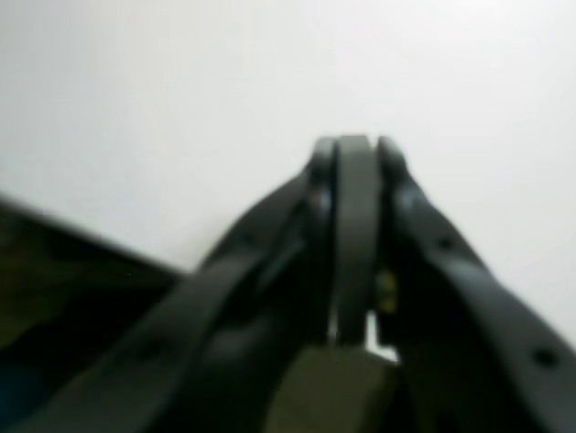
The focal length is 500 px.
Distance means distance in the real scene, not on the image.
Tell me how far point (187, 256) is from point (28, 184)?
54 mm

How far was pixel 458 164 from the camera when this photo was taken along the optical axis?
0.15 m

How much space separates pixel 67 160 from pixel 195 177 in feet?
0.13

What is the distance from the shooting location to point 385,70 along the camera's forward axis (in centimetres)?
15.0

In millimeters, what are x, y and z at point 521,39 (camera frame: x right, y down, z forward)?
(72, -55, 145)

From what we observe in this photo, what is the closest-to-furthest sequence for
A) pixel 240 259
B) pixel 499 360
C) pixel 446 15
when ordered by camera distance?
pixel 499 360 → pixel 240 259 → pixel 446 15

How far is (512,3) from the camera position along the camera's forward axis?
144mm

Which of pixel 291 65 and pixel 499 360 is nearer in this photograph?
pixel 499 360

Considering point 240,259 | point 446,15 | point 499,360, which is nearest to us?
point 499,360

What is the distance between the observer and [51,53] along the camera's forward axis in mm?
159

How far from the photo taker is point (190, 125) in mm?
159

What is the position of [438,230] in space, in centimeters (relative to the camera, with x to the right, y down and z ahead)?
(2.7, 0.3, 8.7)

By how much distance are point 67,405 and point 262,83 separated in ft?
0.38

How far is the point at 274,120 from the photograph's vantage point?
156 millimetres

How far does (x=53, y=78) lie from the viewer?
6.31 inches

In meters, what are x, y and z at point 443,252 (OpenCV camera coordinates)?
(0.027, 0.006, 0.082)

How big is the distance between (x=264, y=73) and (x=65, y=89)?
61 millimetres

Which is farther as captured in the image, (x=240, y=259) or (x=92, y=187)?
(x=92, y=187)

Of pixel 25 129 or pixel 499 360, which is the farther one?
pixel 25 129

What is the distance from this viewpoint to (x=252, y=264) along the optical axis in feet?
0.27

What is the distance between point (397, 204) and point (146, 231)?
97mm

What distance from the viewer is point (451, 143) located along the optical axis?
0.15 m

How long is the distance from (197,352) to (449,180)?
11.1 centimetres
